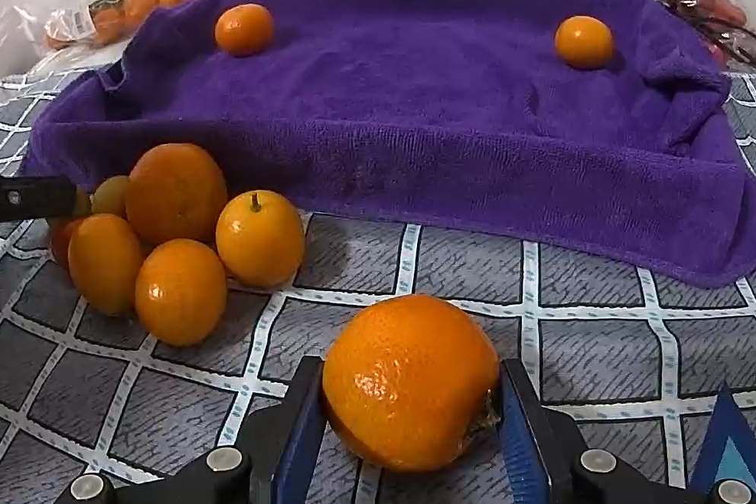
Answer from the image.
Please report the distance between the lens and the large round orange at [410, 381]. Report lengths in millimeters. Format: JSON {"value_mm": 96}
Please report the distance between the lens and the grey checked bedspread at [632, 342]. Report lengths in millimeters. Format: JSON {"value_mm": 130}
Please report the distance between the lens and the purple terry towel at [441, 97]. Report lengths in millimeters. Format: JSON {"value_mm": 230}
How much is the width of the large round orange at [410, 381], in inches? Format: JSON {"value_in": 1.6}
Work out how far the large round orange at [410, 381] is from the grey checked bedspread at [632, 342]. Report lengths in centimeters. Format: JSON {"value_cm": 7.5}
